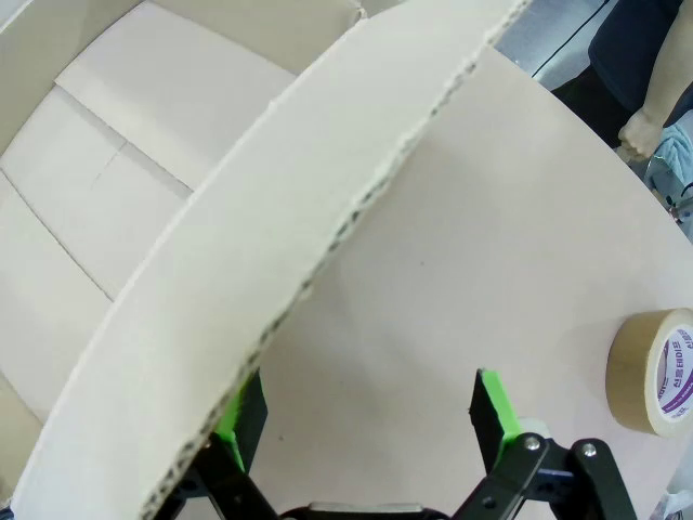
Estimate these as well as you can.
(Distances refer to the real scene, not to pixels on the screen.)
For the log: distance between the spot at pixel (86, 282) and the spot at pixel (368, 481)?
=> ~24.8 cm
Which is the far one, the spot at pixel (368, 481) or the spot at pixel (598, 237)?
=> the spot at pixel (598, 237)
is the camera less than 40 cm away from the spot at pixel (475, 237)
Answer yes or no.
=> yes
